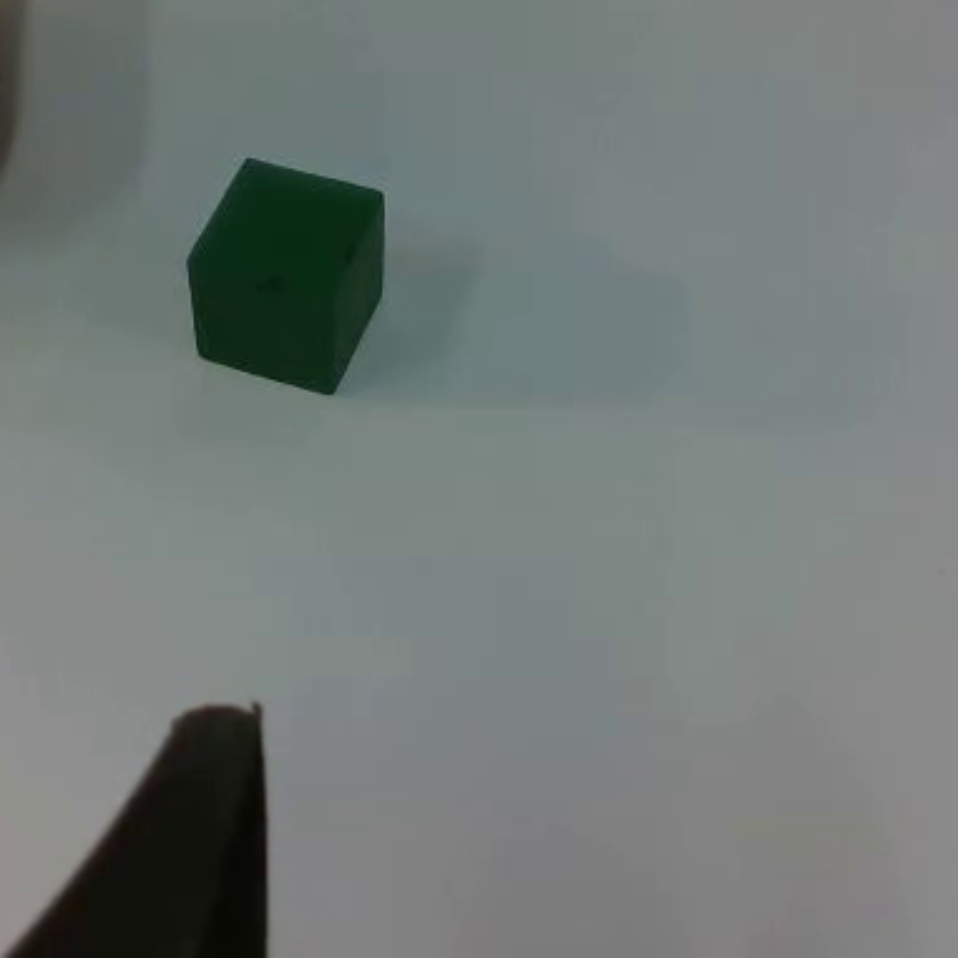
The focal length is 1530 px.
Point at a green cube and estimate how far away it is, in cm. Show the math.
Location: (285, 265)
Endpoints: (259, 373), (312, 174)
Span in the image = sqrt((312 - 259)^2 + (373 - 174)^2) = 206 px
True span ≈ 6.6 cm
Distance from the camera = focal length * true span / span in the image = 1530 * 6.6 / 206 = 49.0 cm
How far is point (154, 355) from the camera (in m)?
0.507
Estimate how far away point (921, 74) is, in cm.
58.9
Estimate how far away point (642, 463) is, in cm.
47.4
